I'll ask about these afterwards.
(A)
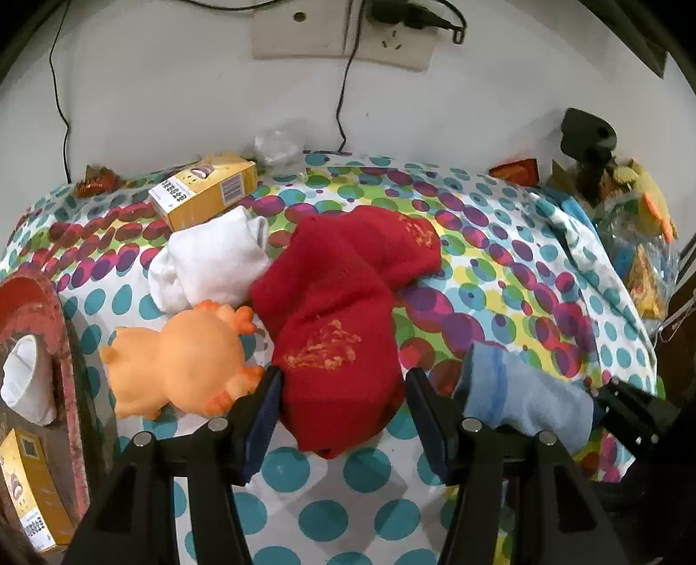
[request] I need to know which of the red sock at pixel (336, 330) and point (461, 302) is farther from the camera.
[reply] point (461, 302)
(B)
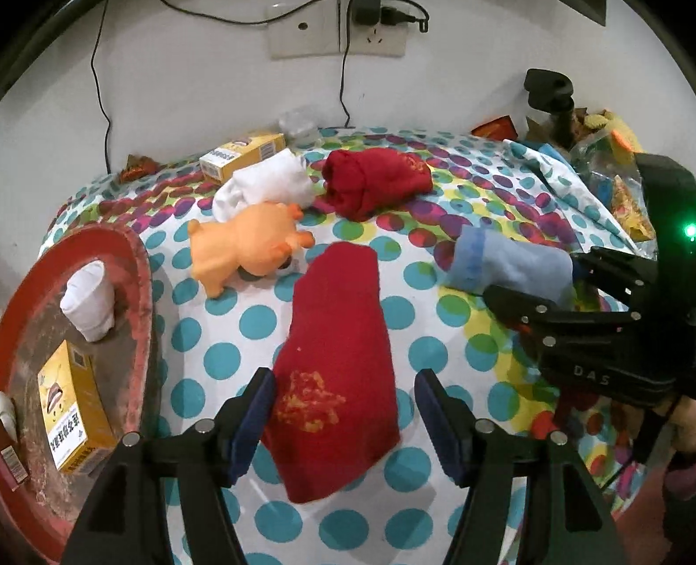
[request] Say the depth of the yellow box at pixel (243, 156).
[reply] 24.1 cm or so.
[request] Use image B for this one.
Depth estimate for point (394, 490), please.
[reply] The camera is 10.3 cm from point (394, 490).
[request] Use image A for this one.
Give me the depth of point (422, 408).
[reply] Approximately 8.6 cm.
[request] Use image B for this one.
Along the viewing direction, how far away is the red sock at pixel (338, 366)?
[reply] Depth: 10.4 cm.
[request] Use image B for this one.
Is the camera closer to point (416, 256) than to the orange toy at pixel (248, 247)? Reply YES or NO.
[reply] NO
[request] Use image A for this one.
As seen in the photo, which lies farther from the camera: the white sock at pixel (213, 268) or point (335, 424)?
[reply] The white sock at pixel (213, 268), by depth.
